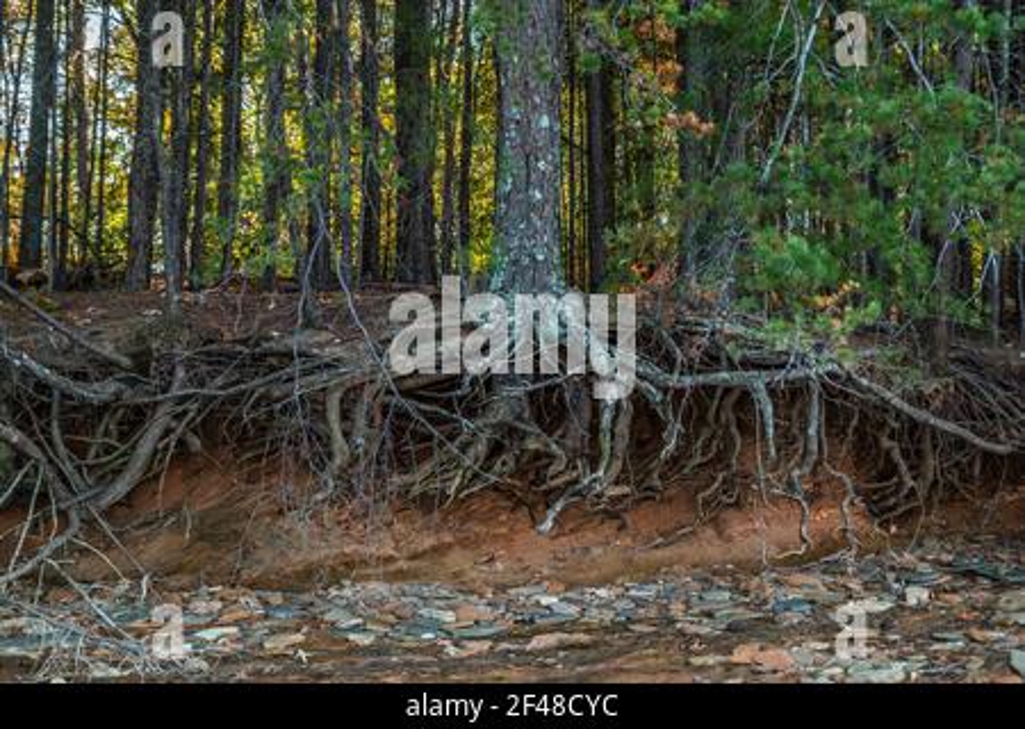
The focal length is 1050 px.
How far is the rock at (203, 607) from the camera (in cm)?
554.7
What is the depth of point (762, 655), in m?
4.44
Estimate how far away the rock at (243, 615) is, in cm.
541.2
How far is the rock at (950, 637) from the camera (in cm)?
473.4
